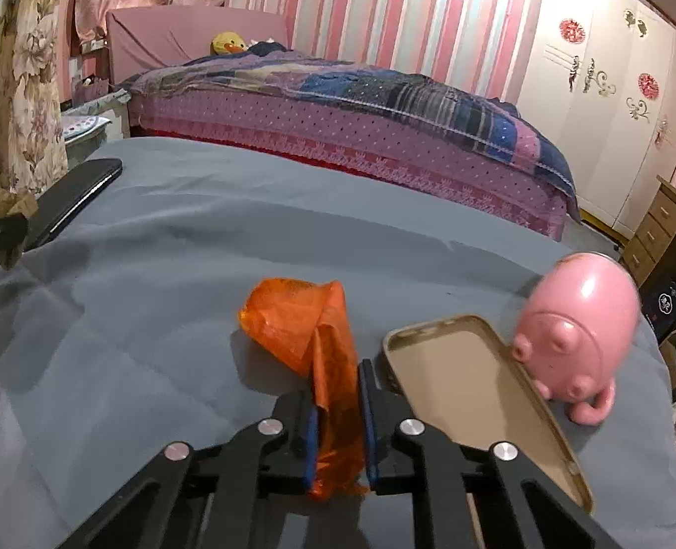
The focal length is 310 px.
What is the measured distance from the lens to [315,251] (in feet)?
0.64

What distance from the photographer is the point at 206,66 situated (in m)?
1.21

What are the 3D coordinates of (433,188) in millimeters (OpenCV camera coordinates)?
(320, -291, 973)

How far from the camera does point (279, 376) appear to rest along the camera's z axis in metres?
0.14

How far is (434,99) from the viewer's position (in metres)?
0.88

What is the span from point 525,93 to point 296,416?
243.4cm

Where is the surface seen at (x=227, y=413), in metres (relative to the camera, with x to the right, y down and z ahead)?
(-0.049, 0.061, 0.120)

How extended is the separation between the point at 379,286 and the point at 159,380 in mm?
137

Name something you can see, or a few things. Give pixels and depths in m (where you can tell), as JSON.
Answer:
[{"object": "crinkly orange plastic wrapper", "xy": [308, 331]}, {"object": "shiny pink pig toy", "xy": [582, 331], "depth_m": 0.113}, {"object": "tan phone case", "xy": [478, 390], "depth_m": 0.142}]

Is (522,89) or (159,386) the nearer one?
(159,386)

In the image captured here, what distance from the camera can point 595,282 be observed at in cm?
12.3

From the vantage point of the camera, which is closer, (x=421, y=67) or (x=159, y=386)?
(x=159, y=386)

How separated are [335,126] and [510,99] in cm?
214.4

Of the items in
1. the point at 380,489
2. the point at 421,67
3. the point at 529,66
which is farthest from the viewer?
the point at 421,67

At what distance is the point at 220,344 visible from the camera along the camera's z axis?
0.475ft

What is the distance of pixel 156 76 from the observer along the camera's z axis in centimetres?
110.9

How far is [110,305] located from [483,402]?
0.723 ft

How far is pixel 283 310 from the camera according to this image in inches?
5.26
